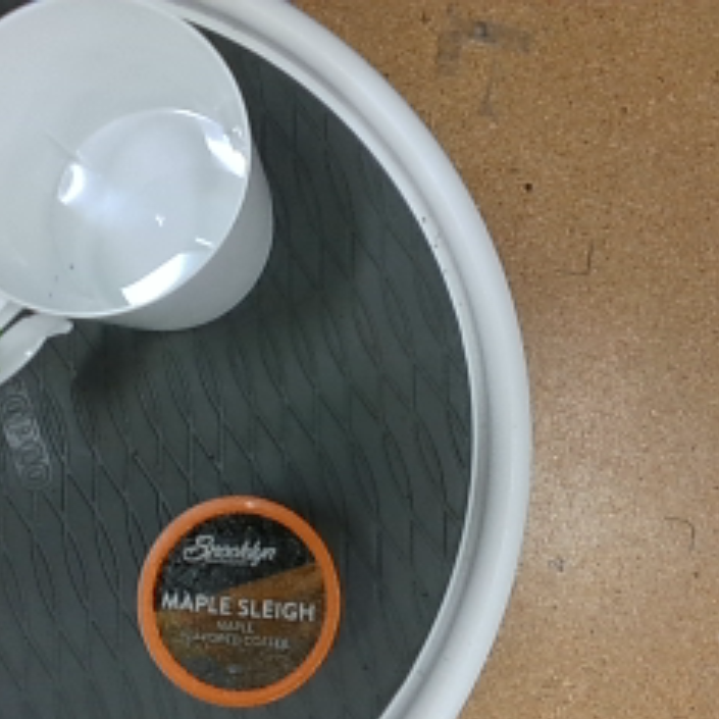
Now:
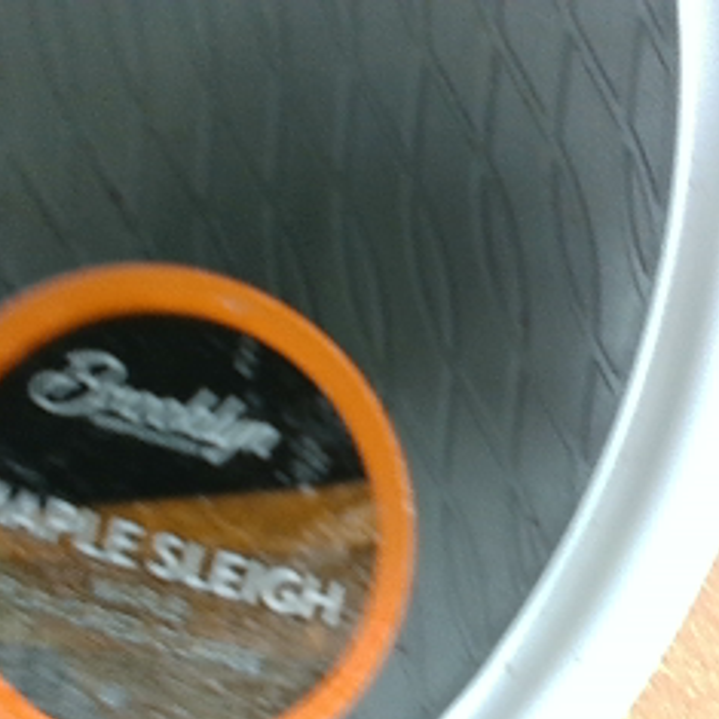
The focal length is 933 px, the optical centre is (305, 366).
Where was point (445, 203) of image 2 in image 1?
[361, 443]
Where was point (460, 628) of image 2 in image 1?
[395, 655]
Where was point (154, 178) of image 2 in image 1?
[226, 446]
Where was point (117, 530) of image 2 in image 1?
[223, 601]
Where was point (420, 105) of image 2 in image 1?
[344, 400]
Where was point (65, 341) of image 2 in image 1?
[195, 525]
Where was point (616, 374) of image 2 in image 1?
[454, 517]
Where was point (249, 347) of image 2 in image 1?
[260, 520]
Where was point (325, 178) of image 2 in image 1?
[304, 438]
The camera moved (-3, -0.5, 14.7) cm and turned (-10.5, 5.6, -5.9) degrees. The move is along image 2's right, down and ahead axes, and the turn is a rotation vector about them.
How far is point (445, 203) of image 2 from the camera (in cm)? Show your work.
Match in image 1: (361, 443)
Lens distortion: small
Without the rotation = (361, 443) rotated by (10.5, -5.6, 5.9) degrees = (270, 272)
Disparity in x = 270 - 445 = -175 px
Pixels from centre = 270 - 305 = -35 px
Depth = (focal length * move right - pixels from centre * move ahead) / disparity = (933 * (-3) - (-35) * 14.7) / (-175) = (-2799 - (-514.5)) / (-175) = -2284.5 / (-175) = 13.1 cm
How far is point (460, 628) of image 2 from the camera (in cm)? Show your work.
Match in image 1: (395, 655)
Lens distortion: small
Without the rotation = (395, 655) rotated by (10.5, -5.6, 5.9) degrees = (281, 478)
Disparity in x = 281 - 460 = -179 px
Pixels from centre = 281 - 305 = -24 px
Depth = (focal length * move right - pixels from centre * move ahead) / disparity = (933 * (-3) - (-24) * 14.7) / (-179) = (-2799 - (-352.8)) / (-179) = -2446.2 / (-179) = 13.7 cm
